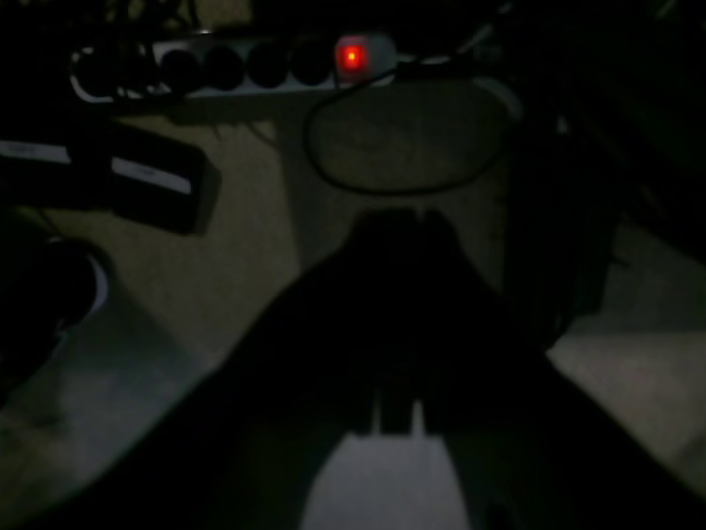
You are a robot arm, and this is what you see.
the power strip @ (x=242, y=67) distance from lens (centimetres) = 43.9
the point at (x=275, y=173) distance to camera (centimetres) = 56.5
the power strip @ (x=242, y=67) to the point at (x=654, y=368) dist (centimetres) = 58.2
the point at (x=71, y=412) z distance from camera (centimetres) = 77.5
depth reading for the point at (x=326, y=120) (centimetres) = 53.2
farther object (the point at (x=244, y=80) | the point at (x=82, y=398)) = point at (x=82, y=398)
the point at (x=654, y=368) distance from viewpoint (centimetres) = 63.6
the point at (x=215, y=265) camera distance (centimetres) = 62.8
